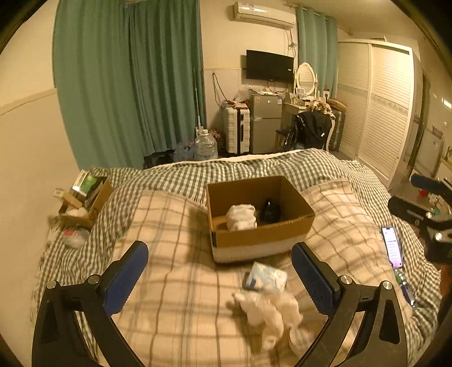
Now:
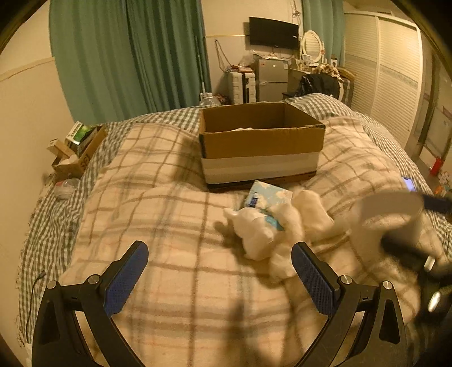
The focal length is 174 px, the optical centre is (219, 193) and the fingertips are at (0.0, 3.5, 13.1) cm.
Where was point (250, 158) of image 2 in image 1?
[250, 246]
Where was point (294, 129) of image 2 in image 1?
[288, 223]
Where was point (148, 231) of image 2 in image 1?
[180, 312]
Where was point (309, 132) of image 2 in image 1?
[301, 222]
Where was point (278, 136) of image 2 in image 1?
[275, 229]
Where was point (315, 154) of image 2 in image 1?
[304, 234]
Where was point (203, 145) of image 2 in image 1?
[215, 239]
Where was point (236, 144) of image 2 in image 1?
[240, 238]
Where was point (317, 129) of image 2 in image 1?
[308, 219]
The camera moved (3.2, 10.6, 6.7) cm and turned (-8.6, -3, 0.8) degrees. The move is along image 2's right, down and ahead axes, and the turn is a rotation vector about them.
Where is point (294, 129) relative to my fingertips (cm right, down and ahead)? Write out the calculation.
In image 1: (288, 223)
Lens distortion: too large to triangulate
Depth ≈ 23.6 cm
Right of the camera ≈ 11.5 cm
Down from the camera ≈ -9.7 cm
Offset = (right, down, depth) − fingertips = (11.5, -9.7, 23.6) − (0.0, 3.5, 13.1) = (11.5, -13.2, 10.5) cm
Between the fingers? no
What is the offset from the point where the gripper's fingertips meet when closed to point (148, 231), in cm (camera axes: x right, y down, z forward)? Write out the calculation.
In image 1: (180, 312)
Lens distortion: too large to triangulate
Depth ≈ 18.0 cm
Right of the camera ≈ -7.9 cm
Down from the camera ≈ 4.3 cm
Offset = (right, down, depth) − fingertips = (-7.9, 4.3, 18.0) − (0.0, 3.5, 13.1) = (-7.9, 0.8, 4.9) cm
Between the fingers? no
